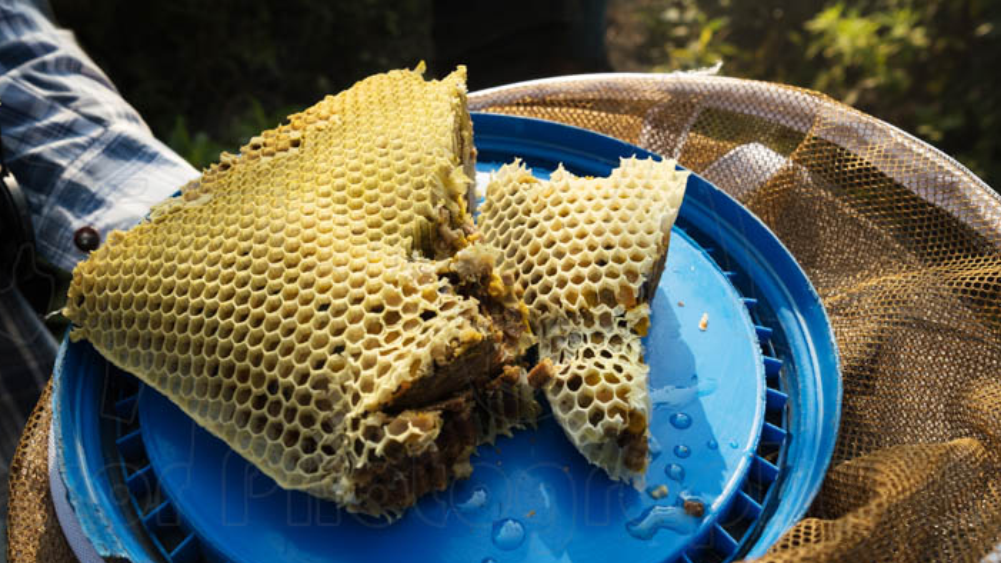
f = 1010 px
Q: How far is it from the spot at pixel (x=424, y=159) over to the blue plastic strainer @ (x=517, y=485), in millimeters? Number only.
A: 145
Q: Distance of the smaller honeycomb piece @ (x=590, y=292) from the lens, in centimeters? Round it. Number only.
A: 41
